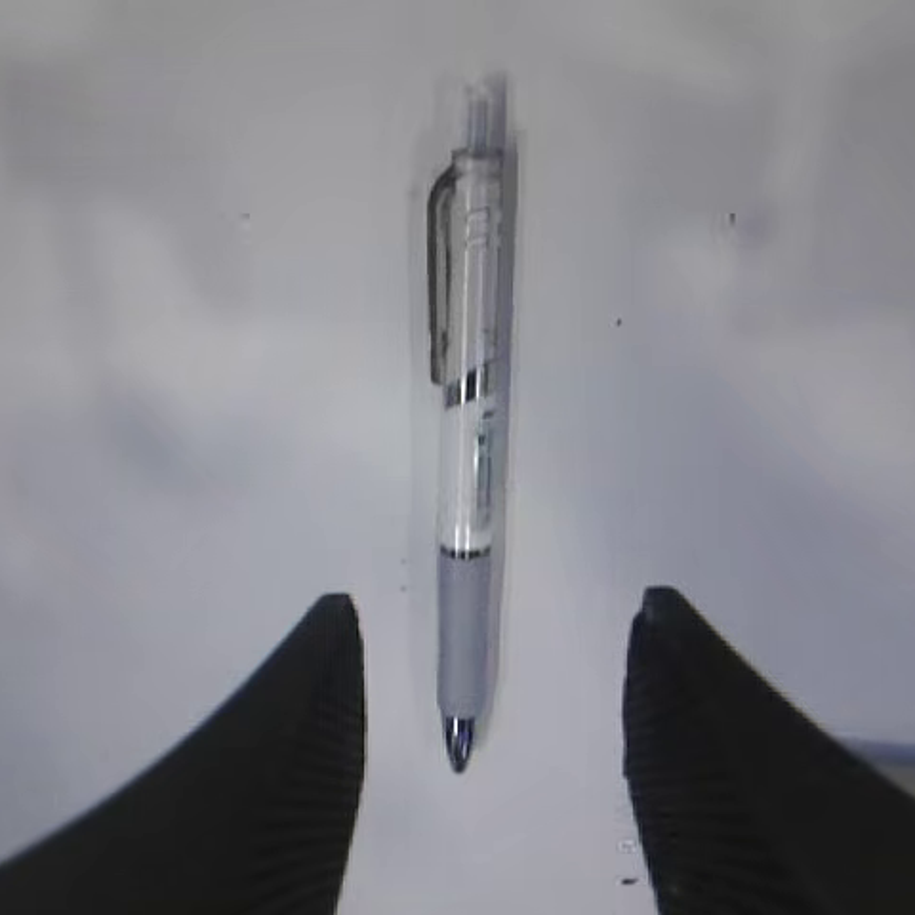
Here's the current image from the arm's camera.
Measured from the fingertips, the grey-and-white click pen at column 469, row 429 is 87 mm away.
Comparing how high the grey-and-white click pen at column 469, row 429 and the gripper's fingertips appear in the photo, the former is higher.
